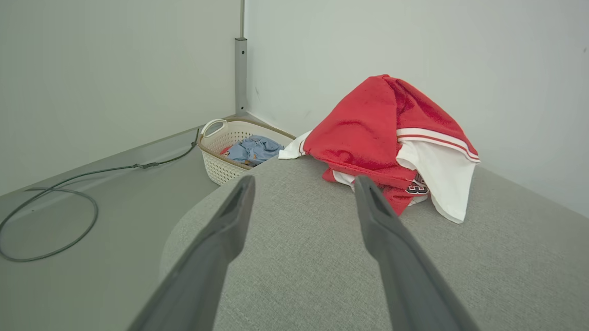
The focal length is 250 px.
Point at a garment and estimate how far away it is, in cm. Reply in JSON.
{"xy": [387, 137], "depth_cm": 30.3}
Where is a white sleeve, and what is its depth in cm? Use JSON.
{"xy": [444, 168], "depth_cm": 32.5}
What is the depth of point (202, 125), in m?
0.896
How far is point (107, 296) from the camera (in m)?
0.460
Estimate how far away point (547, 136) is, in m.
0.511
